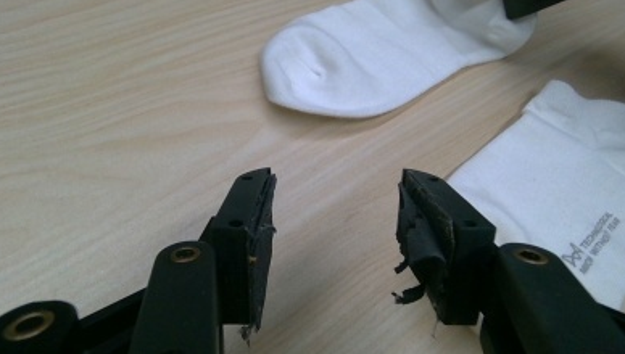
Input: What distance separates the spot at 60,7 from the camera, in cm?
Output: About 17.7 cm
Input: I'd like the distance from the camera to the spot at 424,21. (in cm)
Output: About 22.1 cm
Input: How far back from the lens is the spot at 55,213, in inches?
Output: About 4.8 in
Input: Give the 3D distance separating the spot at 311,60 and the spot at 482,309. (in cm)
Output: About 14.5 cm
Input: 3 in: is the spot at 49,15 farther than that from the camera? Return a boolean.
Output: True
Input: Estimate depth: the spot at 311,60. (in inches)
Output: About 7.2 in
